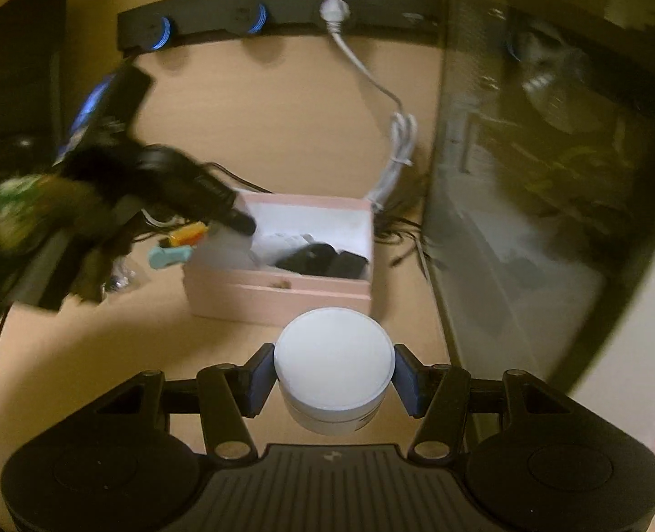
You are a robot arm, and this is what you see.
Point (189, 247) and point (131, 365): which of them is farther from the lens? point (189, 247)
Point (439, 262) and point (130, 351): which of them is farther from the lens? point (439, 262)
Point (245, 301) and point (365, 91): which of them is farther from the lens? point (365, 91)
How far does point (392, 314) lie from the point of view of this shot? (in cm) 39
